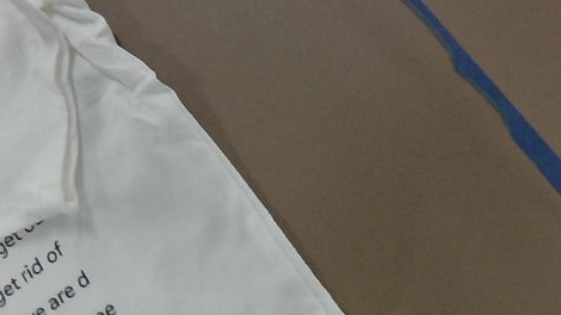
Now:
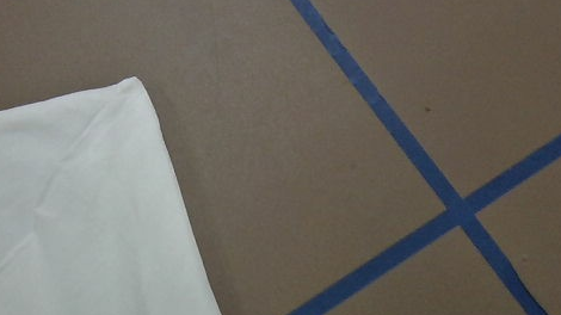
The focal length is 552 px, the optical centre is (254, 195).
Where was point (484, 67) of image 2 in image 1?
out of view
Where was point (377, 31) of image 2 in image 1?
out of view
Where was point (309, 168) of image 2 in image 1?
out of view
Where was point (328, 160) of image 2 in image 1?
out of view
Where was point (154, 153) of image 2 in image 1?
out of view
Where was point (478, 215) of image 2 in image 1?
out of view
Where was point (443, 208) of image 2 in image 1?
out of view
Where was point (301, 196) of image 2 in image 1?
out of view
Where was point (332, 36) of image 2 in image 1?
out of view
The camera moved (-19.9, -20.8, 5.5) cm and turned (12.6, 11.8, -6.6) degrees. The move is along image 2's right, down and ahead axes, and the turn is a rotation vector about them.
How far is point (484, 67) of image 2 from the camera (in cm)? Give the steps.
Match in image 1: out of view, so can't triangulate
Depth by eye ≈ 32.0 cm
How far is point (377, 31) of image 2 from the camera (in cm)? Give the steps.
Match in image 1: out of view, so can't triangulate
Depth by eye ≈ 33.0 cm
